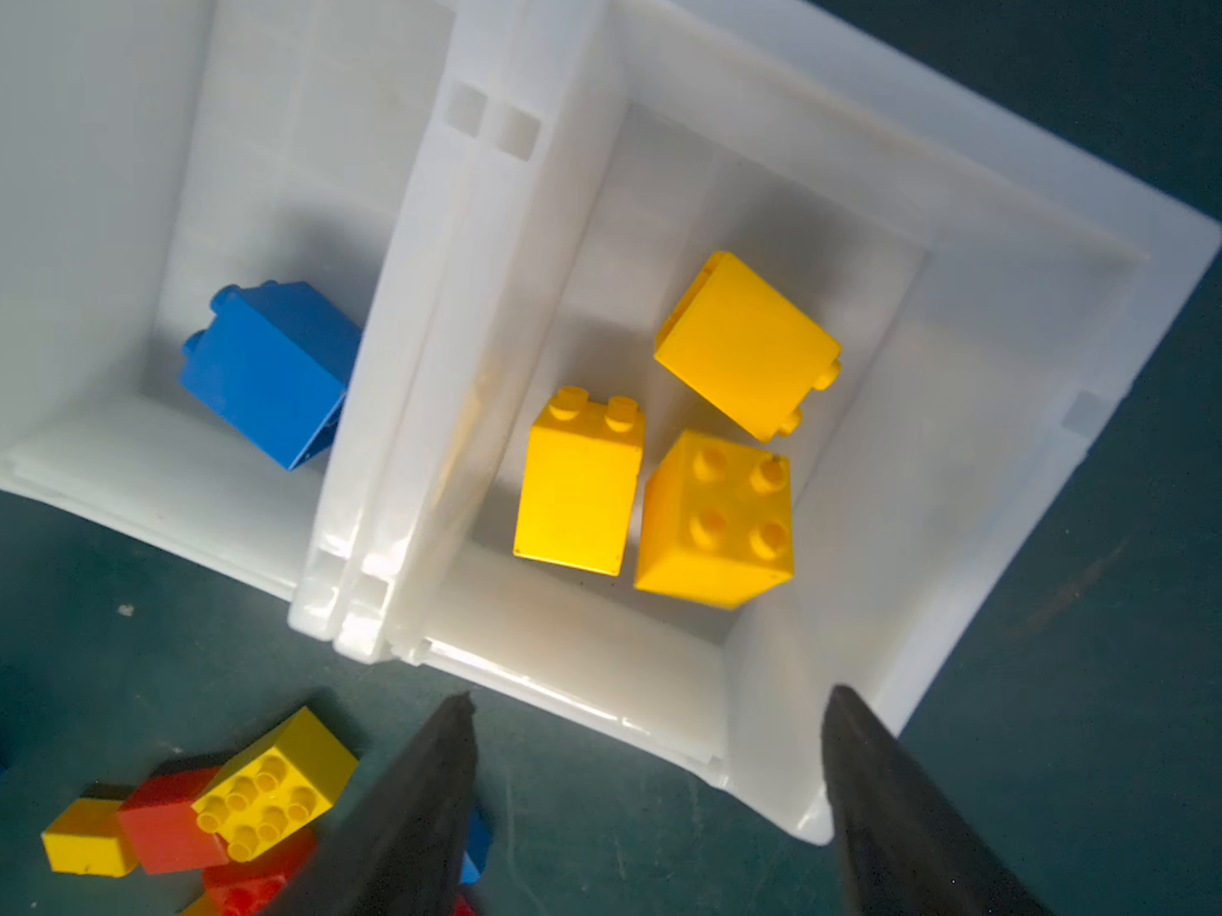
1. Which way, left or right, is the wrong direction to pan the camera to centre the square yellow brick @ (274, 788)?
right
2. Of two statements, 'the blue lego @ (268, 367) is left of the centre' and 'the blue lego @ (268, 367) is right of the centre', which is true, the first or the second?
the first
3. If the photo were rotated a quarter turn clockwise, would the square yellow brick @ (274, 788) end up nearer the bottom or top?
top
